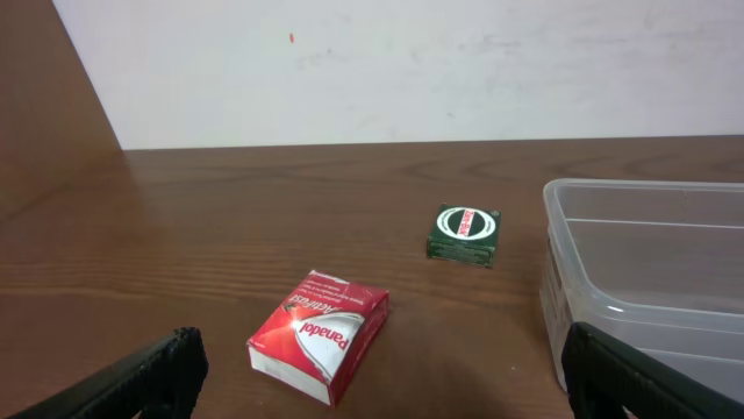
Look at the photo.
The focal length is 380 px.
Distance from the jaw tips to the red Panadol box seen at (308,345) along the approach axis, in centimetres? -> About 11.6 cm.
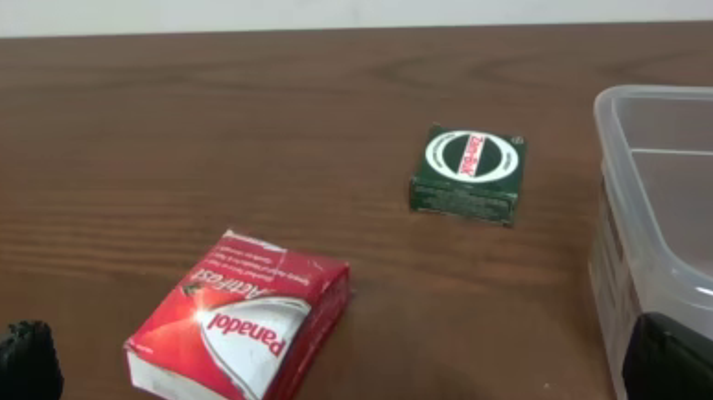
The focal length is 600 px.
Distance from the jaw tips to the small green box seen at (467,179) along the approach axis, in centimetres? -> About 23.3 cm.
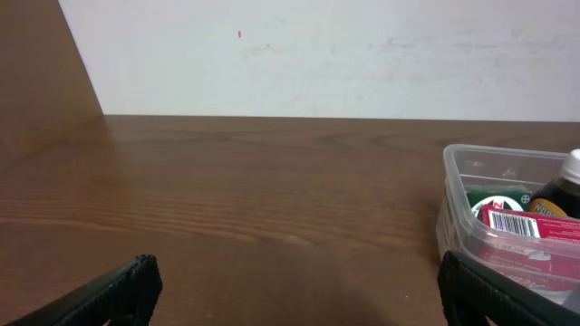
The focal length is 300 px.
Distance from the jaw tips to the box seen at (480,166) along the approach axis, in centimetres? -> About 19.6 cm.
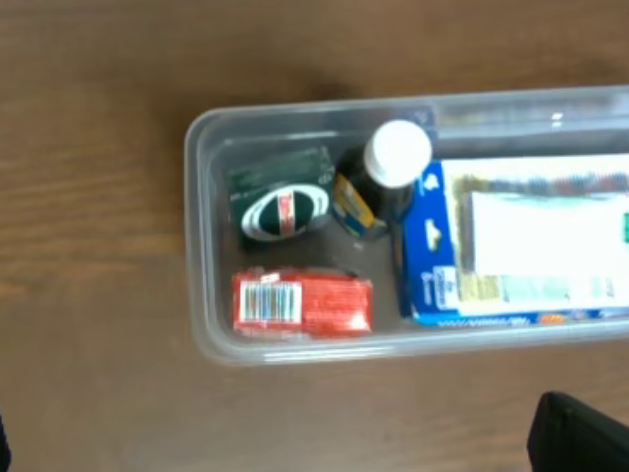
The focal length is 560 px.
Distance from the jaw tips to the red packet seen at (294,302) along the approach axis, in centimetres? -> About 16.7 cm.
